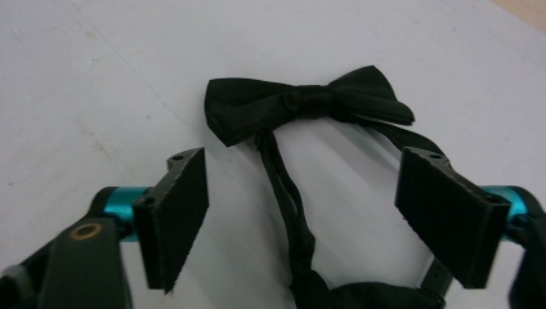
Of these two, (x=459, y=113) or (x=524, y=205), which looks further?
(x=459, y=113)

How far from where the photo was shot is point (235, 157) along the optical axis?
0.461 feet

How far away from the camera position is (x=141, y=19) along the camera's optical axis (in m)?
0.171

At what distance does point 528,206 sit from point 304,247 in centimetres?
7.8

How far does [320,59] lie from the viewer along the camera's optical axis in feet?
0.537

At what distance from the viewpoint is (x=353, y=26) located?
0.174 metres

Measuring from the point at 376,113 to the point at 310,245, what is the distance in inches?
2.69

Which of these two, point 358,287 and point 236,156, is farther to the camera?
point 236,156

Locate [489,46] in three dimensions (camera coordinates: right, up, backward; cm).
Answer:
(13.4, 6.6, -17.1)

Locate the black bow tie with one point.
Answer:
(308, 102)

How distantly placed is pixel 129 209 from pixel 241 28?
13.7cm

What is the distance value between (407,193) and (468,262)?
2.7 centimetres

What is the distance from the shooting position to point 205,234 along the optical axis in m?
0.127

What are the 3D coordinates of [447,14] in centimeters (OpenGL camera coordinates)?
(11.3, 9.0, -18.0)

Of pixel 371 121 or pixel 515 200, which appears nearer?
pixel 515 200

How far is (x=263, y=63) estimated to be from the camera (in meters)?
0.162

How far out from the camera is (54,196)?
5.16 inches

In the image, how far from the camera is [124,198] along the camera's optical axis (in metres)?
0.071
